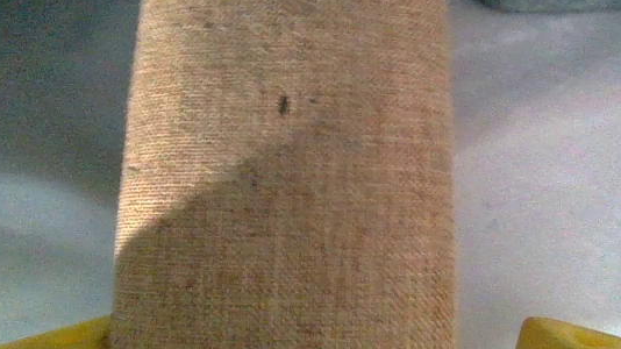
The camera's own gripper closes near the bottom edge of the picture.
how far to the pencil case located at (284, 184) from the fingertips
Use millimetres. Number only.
38
